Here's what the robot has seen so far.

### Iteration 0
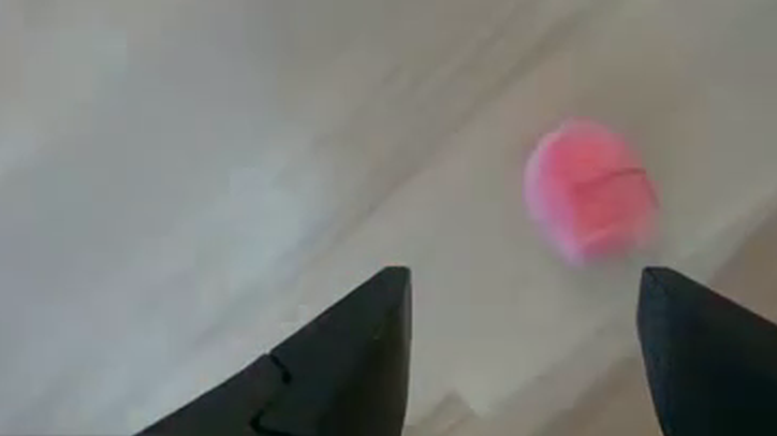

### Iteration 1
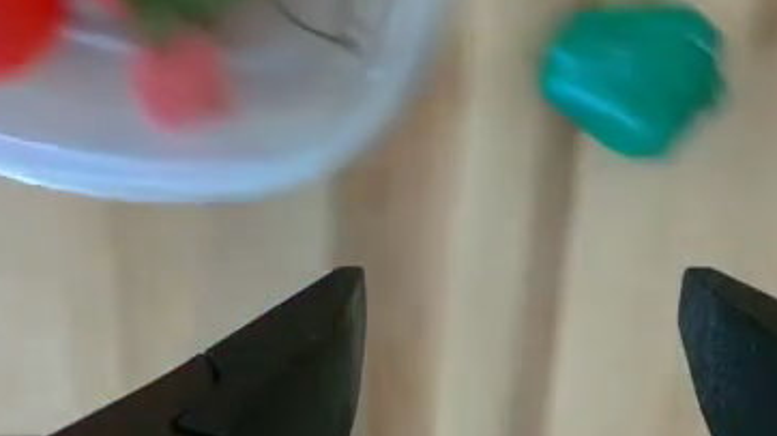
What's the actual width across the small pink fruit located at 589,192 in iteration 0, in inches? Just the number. 1.2
